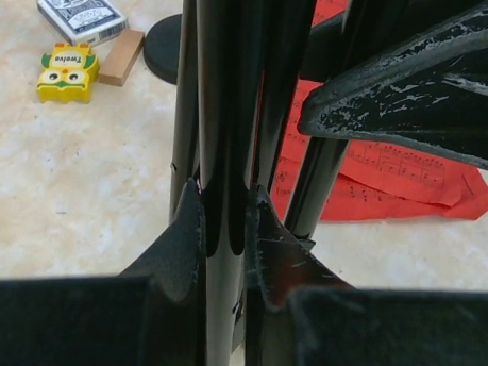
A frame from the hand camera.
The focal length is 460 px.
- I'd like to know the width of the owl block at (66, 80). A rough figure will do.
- 5 centimeters.
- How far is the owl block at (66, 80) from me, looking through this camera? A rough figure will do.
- 44 centimeters.
